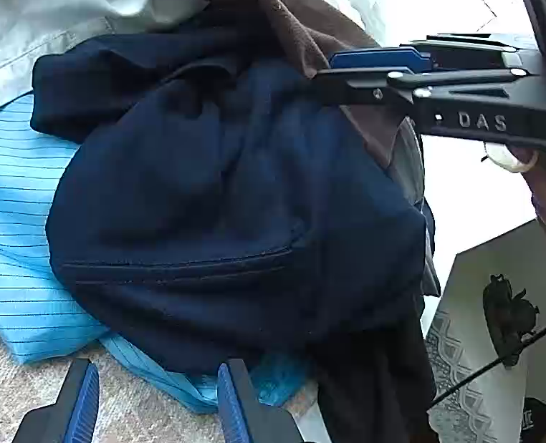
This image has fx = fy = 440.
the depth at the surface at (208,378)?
From the viewpoint of this photo, the surface at (208,378) is 188 millimeters away.

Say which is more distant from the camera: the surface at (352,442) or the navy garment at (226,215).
When the surface at (352,442) and the navy garment at (226,215) are compared by camera distance, the farther is the surface at (352,442).

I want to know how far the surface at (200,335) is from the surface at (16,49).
Straight-line distance, the surface at (200,335) to the surface at (16,49): 160 millimeters.

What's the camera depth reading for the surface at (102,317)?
The distance from the camera to the surface at (102,317) is 166 millimeters.

